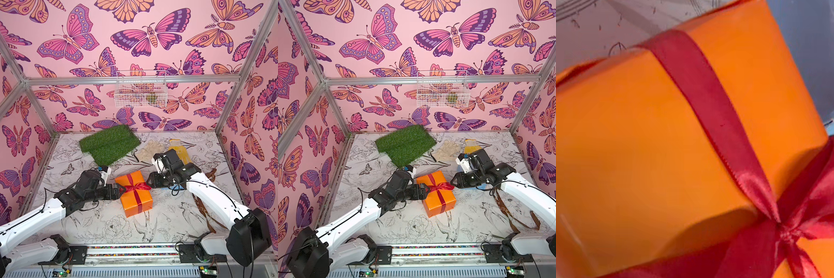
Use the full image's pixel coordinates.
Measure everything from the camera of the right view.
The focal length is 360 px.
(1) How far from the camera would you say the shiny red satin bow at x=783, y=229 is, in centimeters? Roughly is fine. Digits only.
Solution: 14
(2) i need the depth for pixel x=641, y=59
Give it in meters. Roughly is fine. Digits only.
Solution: 0.14
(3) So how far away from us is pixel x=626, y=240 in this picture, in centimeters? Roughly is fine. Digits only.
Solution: 12
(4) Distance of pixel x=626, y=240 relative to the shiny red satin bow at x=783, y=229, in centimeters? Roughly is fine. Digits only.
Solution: 7
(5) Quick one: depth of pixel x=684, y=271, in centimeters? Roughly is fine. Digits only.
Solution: 12
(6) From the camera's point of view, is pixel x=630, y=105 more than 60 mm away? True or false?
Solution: true
